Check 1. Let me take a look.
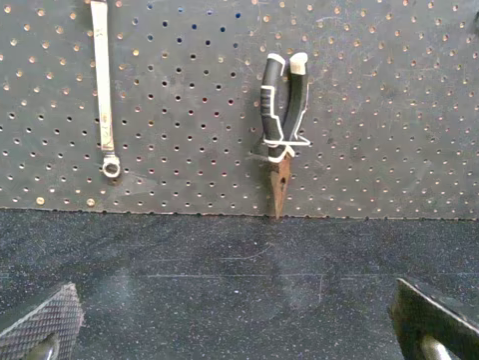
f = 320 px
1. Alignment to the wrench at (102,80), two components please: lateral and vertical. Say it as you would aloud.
One hundred thirty millimetres left / twenty-four millimetres up.
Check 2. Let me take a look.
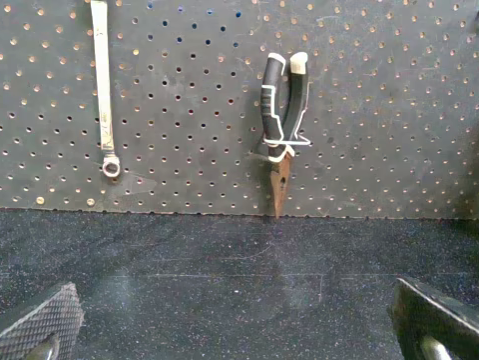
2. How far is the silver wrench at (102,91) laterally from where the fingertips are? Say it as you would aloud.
One hundred thirty-two millimetres left.
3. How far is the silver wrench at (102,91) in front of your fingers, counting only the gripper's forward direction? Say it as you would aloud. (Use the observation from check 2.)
Two hundred twenty-six millimetres.
